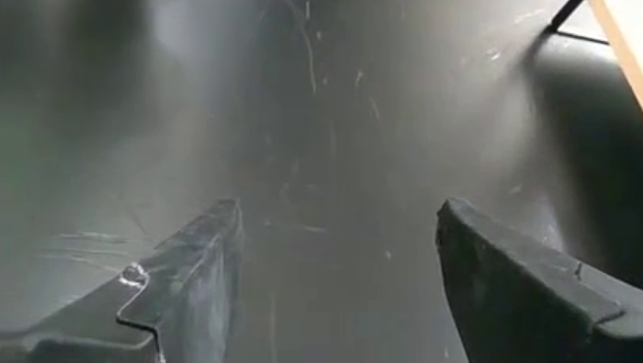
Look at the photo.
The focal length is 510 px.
Could you estimate how much farther the surface at (11, 112) is from the camera than the surface at (593, 294) in m? Tell me briefly.
0.156 metres, approximately.
Could you estimate how much farther the surface at (182, 142) is from the camera than the surface at (128, 245) in m? Tell me briefly.
0.032 metres, approximately.
Could you estimate how much farther the surface at (448, 174) is from the camera than the surface at (576, 305) in m? Tell me briefly.
0.214 metres, approximately.
I'm wondering how far the surface at (448, 174) is from the surface at (11, 112). Measure in m. Tell me briefly.
Estimated: 0.217 metres.
How far does the camera sit from the surface at (489, 289) in m? Tell me briefly.
0.086 metres.
Can you measure the surface at (593, 294) to the surface at (489, 289) in m? Tell me briefly.
Approximately 0.020 metres.
